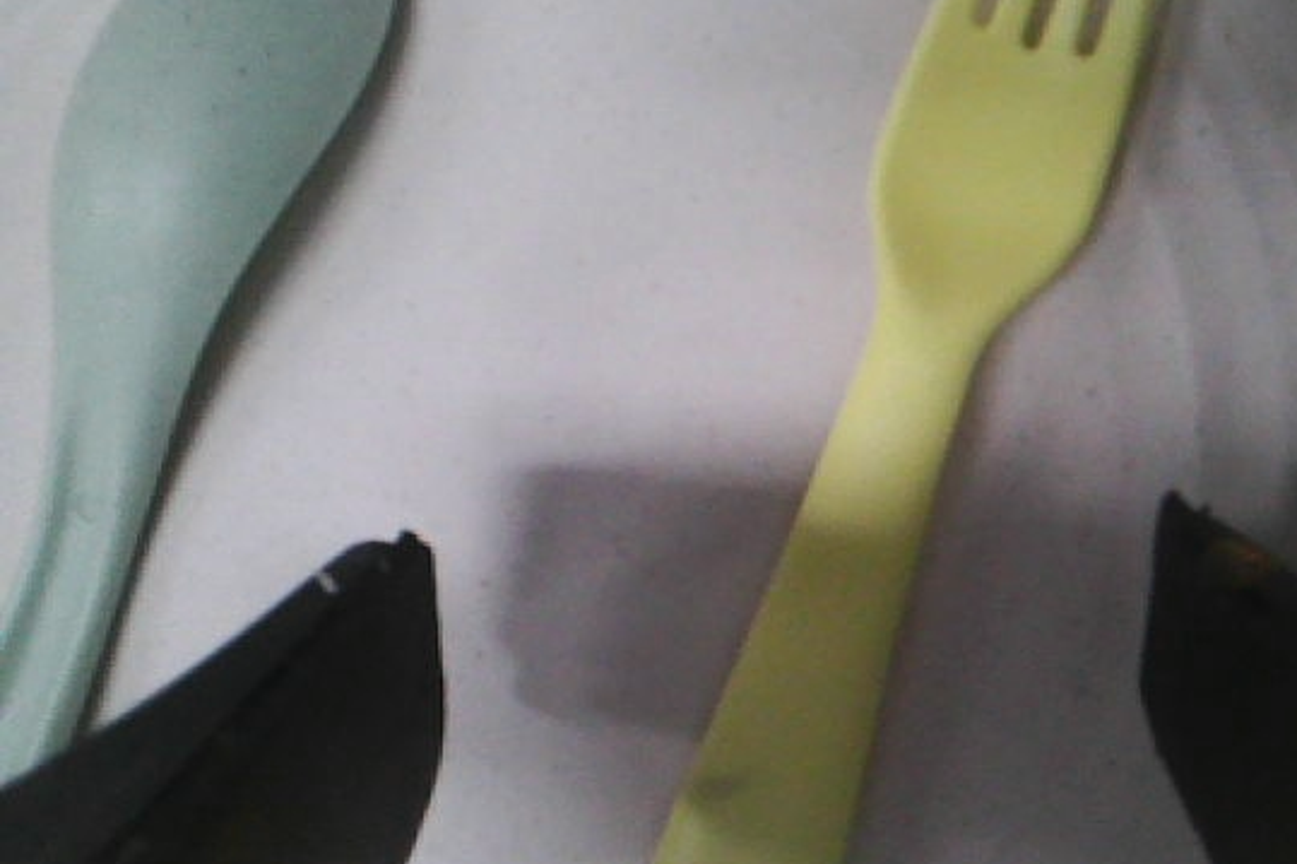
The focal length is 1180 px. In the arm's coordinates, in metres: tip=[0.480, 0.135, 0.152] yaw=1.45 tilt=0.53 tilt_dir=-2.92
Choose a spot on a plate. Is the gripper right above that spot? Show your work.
Plate: pixel (547, 335)
Going straight down, the gripper lands at: (820, 599)
Error right in the picture ≈ -0.034 m
Error up in the picture ≈ 0.031 m
Picture right, in the arm's axes = (cos(yaw), sin(yaw)) = (cos(1.45), sin(1.45)) = (0.121, 0.993)
Picture up, in the arm's axes = (-sin(yaw), cos(yaw)) = (-0.993, 0.121)
Move = error right × picture right + error up × picture up = -0.034 × (0.121, 0.993) + 0.031 × (-0.993, 0.121) = (-0.035, -0.030) m
Target = tip + move = (0.480, 0.135) + (-0.035, -0.030) = (0.445, 0.105) m
Length of the move = √((-0.035)² + (-0.030)²) = 0.046 m
Lined up (within 0.02 m)? 0.046 ≥ 0.02, so no
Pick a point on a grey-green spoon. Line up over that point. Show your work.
Grey-green spoon: pixel (232, 58)
Going straight down, the gripper lands at: (820, 599)
Error right in the picture ≈ -0.069 m
Error up in the picture ≈ 0.065 m
Picture right, in the arm's axes = (cos(yaw), sin(yaw)) = (cos(1.45), sin(1.45)) = (0.121, 0.993)
Picture up, in the arm's axes = (-sin(yaw), cos(yaw)) = (-0.993, 0.121)
Move = error right × picture right + error up × picture up = -0.069 × (0.121, 0.993) + 0.065 × (-0.993, 0.121) = (-0.073, -0.061) m
Target = tip + move = (0.480, 0.135) + (-0.073, -0.061) = (0.407, 0.074) m
Length of the move = √((-0.073)² + (-0.061)²) = 0.095 m
Lined up before moving (within 0.02 m)? 0.095 ≥ 0.02, so no
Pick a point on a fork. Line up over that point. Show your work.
Fork: pixel (1014, 95)
Going straight down, the gripper lands at: (820, 599)
Error right in the picture ≈ 0.024 m
Error up in the picture ≈ 0.056 m
Picture right, in the arm's axes = (cos(yaw), sin(yaw)) = (cos(1.45), sin(1.45)) = (0.121, 0.993)
Picture up, in the arm's axes = (-sin(yaw), cos(yaw)) = (-0.993, 0.121)
Move = error right × picture right + error up × picture up = 0.024 × (0.121, 0.993) + 0.056 × (-0.993, 0.121) = (-0.053, 0.031) m
Target = tip + move = (0.480, 0.135) + (-0.053, 0.031) = (0.427, 0.166) m
Length of the move = √((-0.053)² + 0.031²) = 0.061 m
Lined up before moving (within 0.02 m)? 0.061 ≥ 0.02, so no
